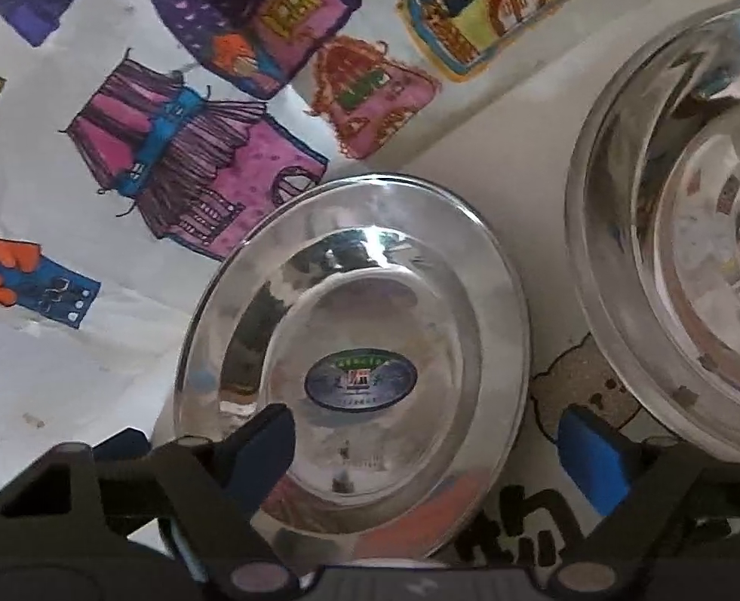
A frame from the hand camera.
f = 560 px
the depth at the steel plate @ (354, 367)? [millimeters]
217 millimeters
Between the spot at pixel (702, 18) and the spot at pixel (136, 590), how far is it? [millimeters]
211 millimeters
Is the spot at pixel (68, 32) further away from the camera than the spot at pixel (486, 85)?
no
